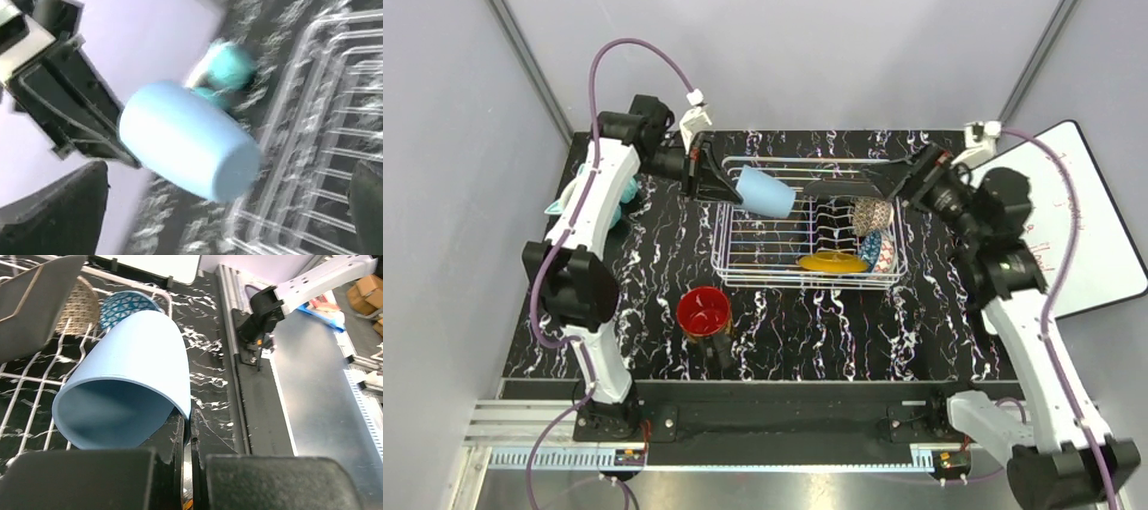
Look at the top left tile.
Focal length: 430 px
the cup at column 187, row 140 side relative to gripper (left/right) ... left
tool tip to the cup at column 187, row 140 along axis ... 11 centimetres
